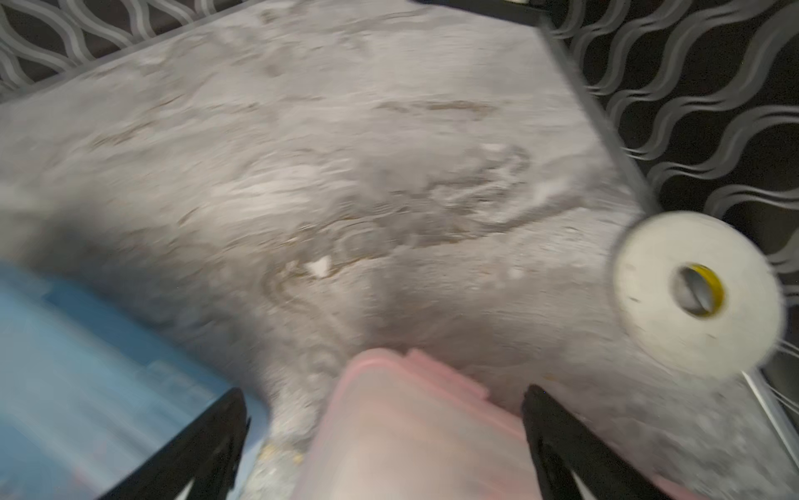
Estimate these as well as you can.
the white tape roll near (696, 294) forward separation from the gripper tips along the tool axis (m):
0.133
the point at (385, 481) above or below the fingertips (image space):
below
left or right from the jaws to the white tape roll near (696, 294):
right
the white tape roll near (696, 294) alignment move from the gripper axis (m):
right by 0.258, down by 0.051
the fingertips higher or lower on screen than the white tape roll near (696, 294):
lower
